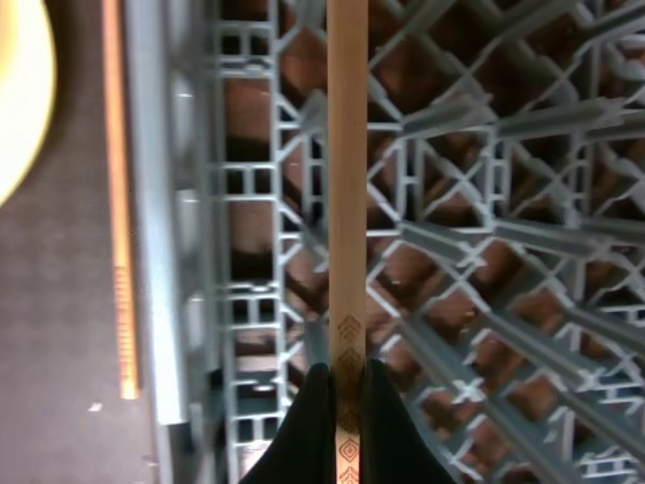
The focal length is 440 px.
How far from the camera would you say point (x=567, y=178) is? Reply in plain English. Answer: From the viewpoint of this photo, point (x=567, y=178) is 238 millimetres away.
How far from the camera would you say point (x=28, y=313) is? Reply in plain English. Answer: From the viewpoint of this photo, point (x=28, y=313) is 232 millimetres away.
How far from the camera would you say point (x=226, y=455) is? Reply in plain English. Answer: From the viewpoint of this photo, point (x=226, y=455) is 240 millimetres away.
How far from the camera would you say point (x=485, y=381) is? Reply in plain English. Answer: From the viewpoint of this photo, point (x=485, y=381) is 269 millimetres away.
